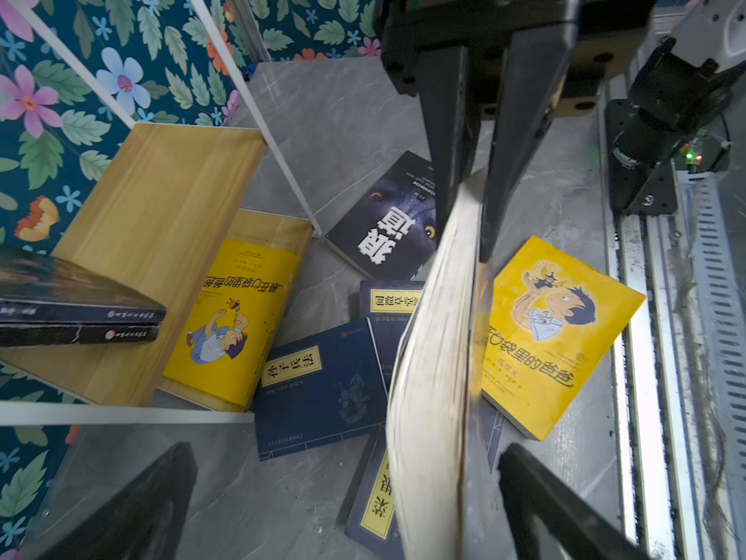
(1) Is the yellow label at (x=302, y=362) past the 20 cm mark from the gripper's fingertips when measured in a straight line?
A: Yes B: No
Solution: A
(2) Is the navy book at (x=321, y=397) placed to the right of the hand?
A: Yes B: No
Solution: B
